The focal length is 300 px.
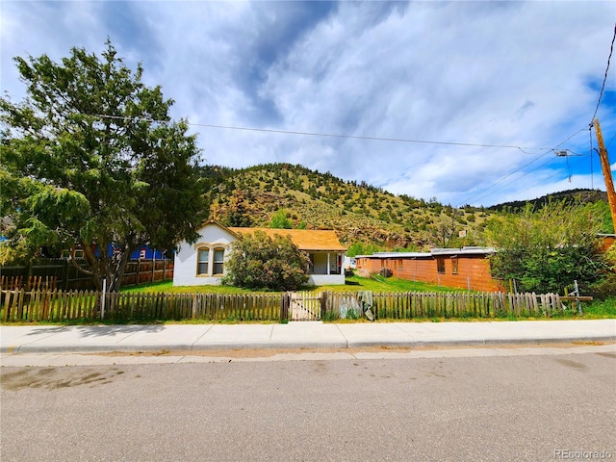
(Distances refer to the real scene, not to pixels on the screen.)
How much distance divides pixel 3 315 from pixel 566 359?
13964 mm

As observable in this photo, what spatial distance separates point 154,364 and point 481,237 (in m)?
15.5

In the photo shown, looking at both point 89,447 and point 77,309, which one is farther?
point 77,309

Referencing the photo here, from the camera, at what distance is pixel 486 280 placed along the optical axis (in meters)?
16.8

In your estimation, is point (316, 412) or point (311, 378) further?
point (311, 378)

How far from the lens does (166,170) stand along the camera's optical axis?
983 centimetres

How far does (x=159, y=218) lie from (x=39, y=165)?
320 cm

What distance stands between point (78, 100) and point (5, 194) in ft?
11.7

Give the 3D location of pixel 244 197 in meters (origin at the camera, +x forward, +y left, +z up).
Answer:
(57.06, 11.90, 6.27)

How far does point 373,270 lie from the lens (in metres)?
32.5

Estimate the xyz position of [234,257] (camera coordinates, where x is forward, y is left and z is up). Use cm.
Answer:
(1802, 439, -158)

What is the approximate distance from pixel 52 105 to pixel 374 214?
55.1 metres

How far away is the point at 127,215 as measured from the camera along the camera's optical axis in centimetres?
844

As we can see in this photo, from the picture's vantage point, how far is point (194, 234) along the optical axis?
11094mm

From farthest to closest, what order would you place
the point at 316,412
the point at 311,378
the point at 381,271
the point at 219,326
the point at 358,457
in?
1. the point at 381,271
2. the point at 219,326
3. the point at 311,378
4. the point at 316,412
5. the point at 358,457

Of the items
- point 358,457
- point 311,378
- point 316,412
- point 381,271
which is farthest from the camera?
point 381,271

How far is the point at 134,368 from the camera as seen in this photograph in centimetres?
552

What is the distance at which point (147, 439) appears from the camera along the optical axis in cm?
321

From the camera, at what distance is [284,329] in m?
8.20

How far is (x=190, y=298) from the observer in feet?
30.4

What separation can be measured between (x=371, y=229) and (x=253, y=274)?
36451mm

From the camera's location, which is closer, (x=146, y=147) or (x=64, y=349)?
(x=64, y=349)

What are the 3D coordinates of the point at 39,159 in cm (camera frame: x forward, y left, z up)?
(738, 654, 175)
